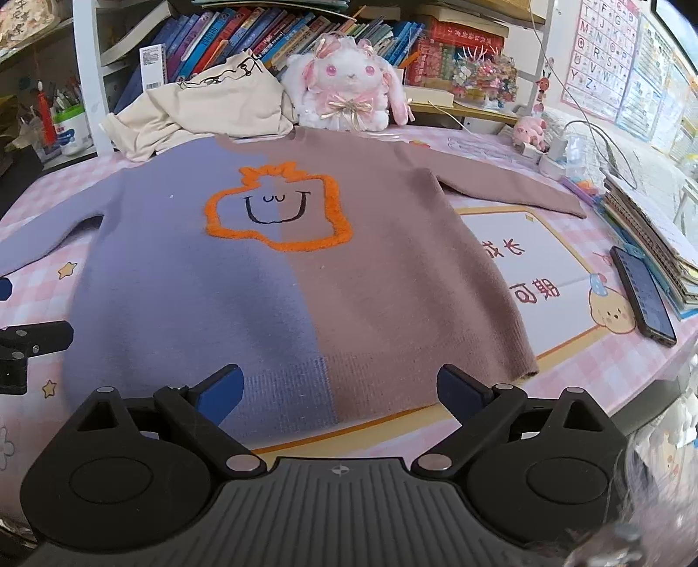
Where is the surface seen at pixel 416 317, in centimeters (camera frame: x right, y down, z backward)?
(5.5, 1.8, -22.7)

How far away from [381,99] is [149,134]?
0.39 metres

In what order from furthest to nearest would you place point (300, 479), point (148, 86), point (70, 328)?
point (148, 86), point (70, 328), point (300, 479)

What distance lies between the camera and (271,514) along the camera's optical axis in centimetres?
4.3

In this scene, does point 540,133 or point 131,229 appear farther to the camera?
point 540,133

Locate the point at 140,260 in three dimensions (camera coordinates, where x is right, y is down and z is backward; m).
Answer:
(-0.175, -0.027, -0.248)

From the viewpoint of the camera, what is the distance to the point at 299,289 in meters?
0.22

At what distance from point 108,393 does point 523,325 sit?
258 mm

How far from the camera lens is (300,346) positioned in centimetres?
19.1

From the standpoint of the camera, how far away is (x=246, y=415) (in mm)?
170

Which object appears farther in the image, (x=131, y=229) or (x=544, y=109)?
(x=544, y=109)

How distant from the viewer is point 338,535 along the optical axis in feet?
0.13

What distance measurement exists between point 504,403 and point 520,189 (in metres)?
0.44

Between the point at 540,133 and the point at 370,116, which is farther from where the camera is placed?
the point at 540,133

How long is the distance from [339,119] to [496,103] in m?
0.44

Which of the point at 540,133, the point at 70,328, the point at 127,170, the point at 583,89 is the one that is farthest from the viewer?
the point at 583,89

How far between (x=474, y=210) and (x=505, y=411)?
0.33m

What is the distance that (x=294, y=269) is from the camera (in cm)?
25.3

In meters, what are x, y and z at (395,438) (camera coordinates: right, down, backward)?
(0.033, 0.086, -0.174)

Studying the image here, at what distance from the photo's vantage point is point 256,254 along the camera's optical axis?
0.24 m

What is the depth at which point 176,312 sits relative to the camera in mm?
215

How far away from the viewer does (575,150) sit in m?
0.46

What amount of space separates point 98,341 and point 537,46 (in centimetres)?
93.2
